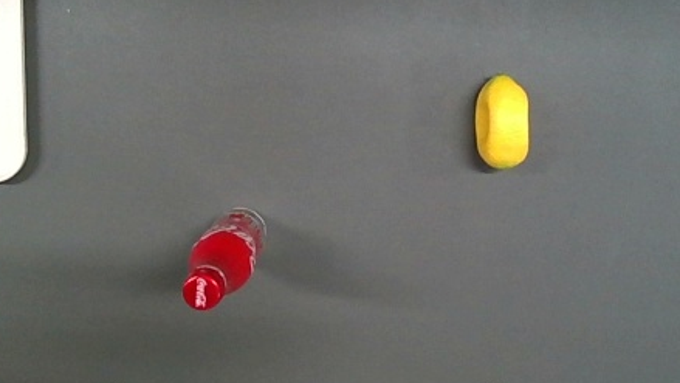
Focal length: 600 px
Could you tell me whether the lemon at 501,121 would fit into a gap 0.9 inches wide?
No.
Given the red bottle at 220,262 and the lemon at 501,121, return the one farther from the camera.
The lemon.
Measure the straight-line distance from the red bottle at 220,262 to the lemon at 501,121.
10.8 inches.
